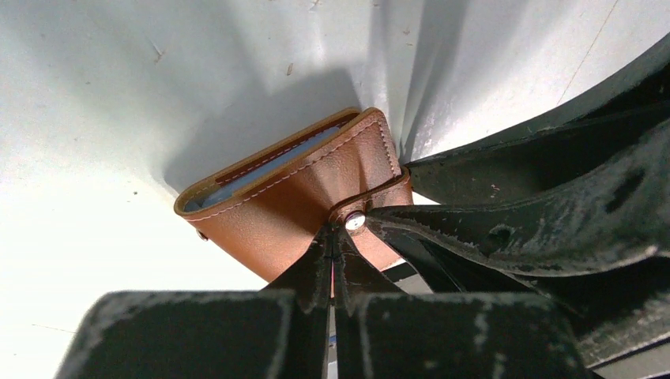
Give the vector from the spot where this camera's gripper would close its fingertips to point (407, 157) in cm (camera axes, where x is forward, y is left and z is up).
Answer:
(0.6, -3.3, 3.4)

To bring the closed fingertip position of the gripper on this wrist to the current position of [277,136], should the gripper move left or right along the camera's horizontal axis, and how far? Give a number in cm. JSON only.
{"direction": "left", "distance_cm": 1.9}

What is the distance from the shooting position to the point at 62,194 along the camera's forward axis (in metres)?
0.105

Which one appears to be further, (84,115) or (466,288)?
(466,288)

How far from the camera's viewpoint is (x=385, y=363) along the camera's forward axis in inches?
1.18

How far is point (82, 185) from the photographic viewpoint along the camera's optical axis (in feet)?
0.345

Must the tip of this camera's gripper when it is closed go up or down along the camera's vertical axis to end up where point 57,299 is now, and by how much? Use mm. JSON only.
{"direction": "down", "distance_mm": 26}

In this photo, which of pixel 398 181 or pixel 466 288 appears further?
pixel 398 181

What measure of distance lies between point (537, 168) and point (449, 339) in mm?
92

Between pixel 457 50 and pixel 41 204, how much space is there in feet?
0.483

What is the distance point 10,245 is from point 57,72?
0.068 meters

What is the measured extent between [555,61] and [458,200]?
75 mm

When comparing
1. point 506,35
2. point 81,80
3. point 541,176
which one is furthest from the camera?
point 506,35

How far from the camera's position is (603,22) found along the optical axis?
140 millimetres

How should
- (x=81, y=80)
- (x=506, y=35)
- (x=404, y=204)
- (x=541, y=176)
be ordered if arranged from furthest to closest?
(x=404, y=204) > (x=506, y=35) > (x=541, y=176) > (x=81, y=80)

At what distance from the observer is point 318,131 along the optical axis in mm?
122

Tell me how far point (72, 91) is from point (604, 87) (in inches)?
5.49

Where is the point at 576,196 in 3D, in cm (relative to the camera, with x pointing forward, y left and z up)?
(6.3, -4.5, -0.1)

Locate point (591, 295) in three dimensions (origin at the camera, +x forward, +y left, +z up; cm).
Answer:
(6.3, -4.7, -2.0)

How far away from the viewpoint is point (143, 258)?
0.138 m

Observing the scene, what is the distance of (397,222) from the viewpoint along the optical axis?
12.4 centimetres

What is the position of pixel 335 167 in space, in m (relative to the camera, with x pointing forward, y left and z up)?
(0.125, 0.001, 0.008)

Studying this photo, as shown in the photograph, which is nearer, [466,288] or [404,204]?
[466,288]

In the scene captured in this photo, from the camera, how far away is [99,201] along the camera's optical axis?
0.366ft

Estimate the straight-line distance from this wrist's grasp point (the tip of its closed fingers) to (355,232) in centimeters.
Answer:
1.0

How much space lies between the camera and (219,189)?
0.397 feet

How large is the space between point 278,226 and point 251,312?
0.328 ft
